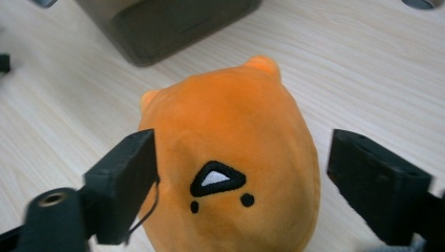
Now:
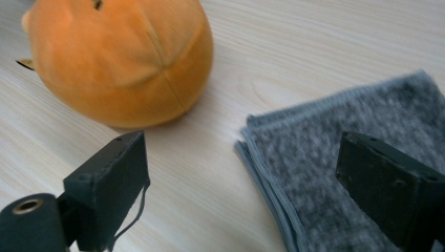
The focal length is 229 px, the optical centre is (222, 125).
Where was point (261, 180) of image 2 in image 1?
out of view
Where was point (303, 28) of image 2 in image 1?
[418, 109]
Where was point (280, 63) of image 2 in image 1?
hidden
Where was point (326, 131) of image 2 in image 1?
out of view
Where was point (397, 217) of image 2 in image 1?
on the gripper
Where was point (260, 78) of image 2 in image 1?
hidden
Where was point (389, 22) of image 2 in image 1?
out of view
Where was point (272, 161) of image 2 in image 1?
out of view
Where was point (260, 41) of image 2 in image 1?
[365, 125]
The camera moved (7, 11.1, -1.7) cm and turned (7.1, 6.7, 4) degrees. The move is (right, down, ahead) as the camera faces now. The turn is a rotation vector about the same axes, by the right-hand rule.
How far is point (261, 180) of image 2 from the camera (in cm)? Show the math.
Match in image 1: out of view, so can't triangulate
Depth ≈ 15.3 cm
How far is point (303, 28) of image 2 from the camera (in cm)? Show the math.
Match in image 1: (418, 109)
Lens distortion: small
With the camera's turn undone = (418, 109) rotated by (-7.1, -6.7, -4) degrees = (375, 126)
Disparity in y = 126 - 28 = 98 px
Pixels from centre = 126 - 125 = 1 px
Depth = (focal length · move down - pixels from centre · move ahead) / disparity = (229 · 11.1 - 1 · (-1.7)) / 98 = (2541.9 - (-1.7)) / 98 = 2543.6 / 98 = 26.0 cm
